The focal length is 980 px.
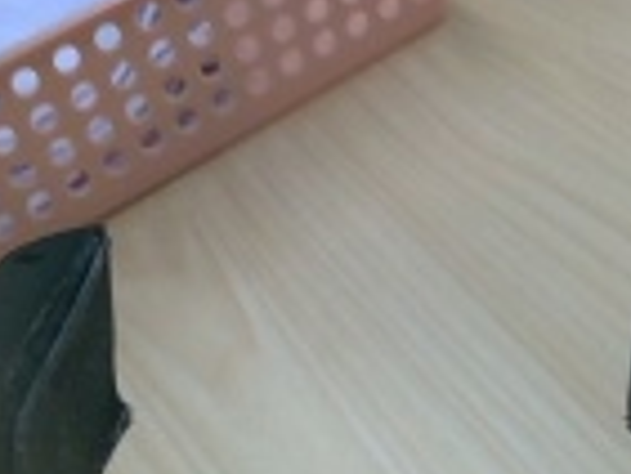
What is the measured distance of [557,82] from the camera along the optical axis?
35.8 cm

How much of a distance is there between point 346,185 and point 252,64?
5.7 cm

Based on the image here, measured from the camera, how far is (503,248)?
0.31 m

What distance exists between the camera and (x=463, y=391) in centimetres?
27.7

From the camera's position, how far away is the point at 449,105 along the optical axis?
0.36 m

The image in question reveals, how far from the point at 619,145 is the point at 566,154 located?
18mm

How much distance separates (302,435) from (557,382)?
0.240 feet

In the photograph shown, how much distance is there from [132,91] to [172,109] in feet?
0.06

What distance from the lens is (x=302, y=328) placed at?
30.5cm

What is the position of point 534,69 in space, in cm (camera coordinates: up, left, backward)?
(6.3, -8.2, -36.5)

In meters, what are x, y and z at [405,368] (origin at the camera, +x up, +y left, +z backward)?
(-0.039, -0.026, -0.286)

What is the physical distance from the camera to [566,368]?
0.28 meters

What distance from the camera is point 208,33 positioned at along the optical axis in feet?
1.11

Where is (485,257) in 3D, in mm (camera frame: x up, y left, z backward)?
(-6, -53, -309)

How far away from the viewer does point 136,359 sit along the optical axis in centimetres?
31.0

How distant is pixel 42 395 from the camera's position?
2.92 inches

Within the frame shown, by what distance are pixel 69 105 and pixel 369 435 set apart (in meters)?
0.15

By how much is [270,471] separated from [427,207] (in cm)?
10.7
